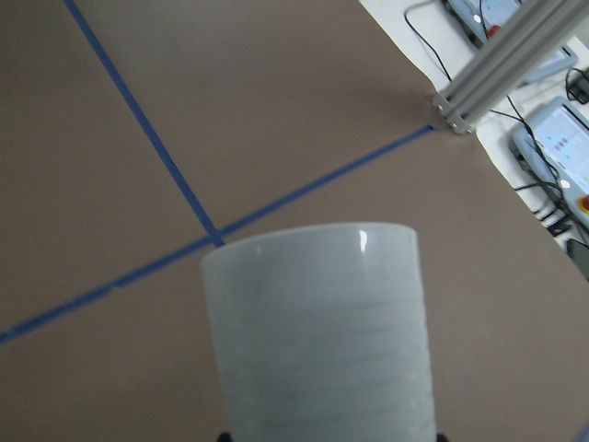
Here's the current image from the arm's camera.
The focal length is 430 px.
**Which one is closer to the lens, the spot at (507, 183) or the spot at (198, 110), in this image?**
the spot at (198, 110)

**Which one is more distant from the lens: the spot at (500, 163) or the spot at (394, 203)?**
the spot at (500, 163)

**What is the distance between the spot at (507, 183) and the spot at (394, 203), measured point to point? Measure in centimetres.**
19.2 centimetres

